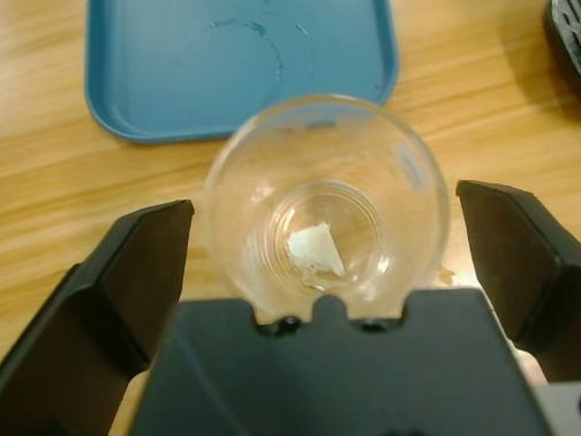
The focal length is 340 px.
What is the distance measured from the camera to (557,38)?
16.8 cm

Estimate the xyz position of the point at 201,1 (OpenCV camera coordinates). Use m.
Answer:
(-0.053, -0.130, 0.214)

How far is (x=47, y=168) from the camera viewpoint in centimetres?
20.1

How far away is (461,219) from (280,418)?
0.545ft

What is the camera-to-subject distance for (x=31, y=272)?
0.623ft

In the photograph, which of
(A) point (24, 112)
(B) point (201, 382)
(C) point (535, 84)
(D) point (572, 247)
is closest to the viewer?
(B) point (201, 382)

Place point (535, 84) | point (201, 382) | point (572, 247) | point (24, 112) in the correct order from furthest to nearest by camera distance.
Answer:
1. point (24, 112)
2. point (535, 84)
3. point (572, 247)
4. point (201, 382)

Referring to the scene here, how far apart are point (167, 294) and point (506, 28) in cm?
23.4

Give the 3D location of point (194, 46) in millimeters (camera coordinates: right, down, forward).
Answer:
(-56, -100, 208)

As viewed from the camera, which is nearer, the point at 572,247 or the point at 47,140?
the point at 572,247

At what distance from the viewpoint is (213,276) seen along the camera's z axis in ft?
0.60

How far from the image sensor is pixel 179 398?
1.83 inches

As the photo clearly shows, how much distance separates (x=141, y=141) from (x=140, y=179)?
0.02 m

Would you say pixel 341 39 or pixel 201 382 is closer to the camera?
pixel 201 382

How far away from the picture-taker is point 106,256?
3.25 inches

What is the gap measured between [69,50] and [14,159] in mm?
71

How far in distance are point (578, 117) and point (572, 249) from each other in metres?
0.17

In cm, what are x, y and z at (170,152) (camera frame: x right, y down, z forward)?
(-6.6, -3.6, 19.7)

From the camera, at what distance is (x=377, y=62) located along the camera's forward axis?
0.645ft

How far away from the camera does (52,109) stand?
208 mm

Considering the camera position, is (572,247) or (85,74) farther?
(85,74)

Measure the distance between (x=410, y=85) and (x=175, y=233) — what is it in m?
0.16

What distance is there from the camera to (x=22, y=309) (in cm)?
18.6
